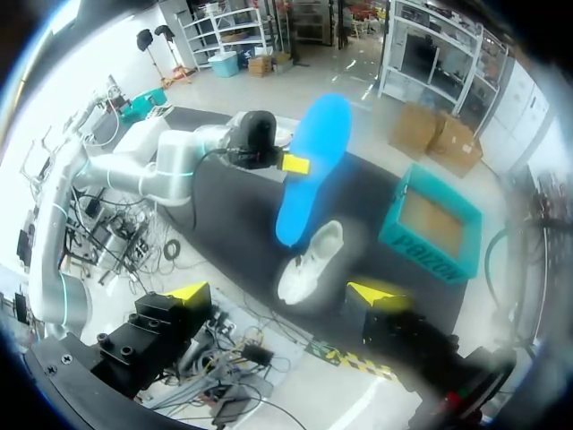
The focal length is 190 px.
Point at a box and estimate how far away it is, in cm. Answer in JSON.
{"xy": [393, 237], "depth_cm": 53.8}
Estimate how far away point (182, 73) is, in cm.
329.9
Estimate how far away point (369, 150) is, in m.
1.730
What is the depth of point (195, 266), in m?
1.431
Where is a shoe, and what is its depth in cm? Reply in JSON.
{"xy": [314, 256], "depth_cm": 46.5}
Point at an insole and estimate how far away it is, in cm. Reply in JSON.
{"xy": [324, 134], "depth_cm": 24.2}
